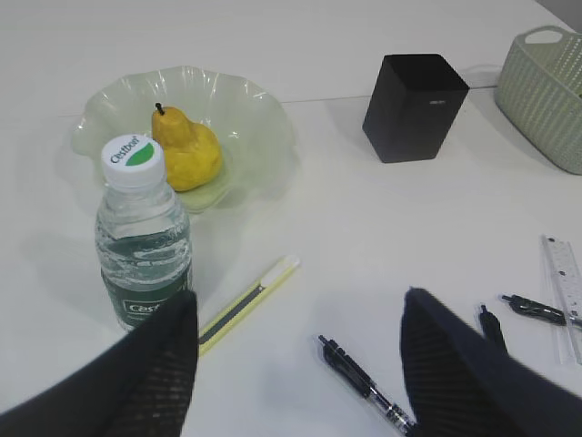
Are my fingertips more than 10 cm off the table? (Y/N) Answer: Y.
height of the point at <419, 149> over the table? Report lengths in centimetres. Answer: 2.0 cm.
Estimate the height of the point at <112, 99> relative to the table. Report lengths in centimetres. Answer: 5.1 cm.
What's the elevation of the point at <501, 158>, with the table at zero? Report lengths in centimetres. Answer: 0.0 cm.
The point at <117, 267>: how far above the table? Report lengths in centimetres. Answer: 10.3 cm.
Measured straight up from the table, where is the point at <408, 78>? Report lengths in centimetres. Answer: 10.1 cm.
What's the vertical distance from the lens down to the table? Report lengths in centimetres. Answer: 35.0 cm.
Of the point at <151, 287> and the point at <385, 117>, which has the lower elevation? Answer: The point at <385, 117>.
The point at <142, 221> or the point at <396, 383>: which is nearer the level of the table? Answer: The point at <396, 383>.
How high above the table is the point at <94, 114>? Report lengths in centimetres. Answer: 5.1 cm.
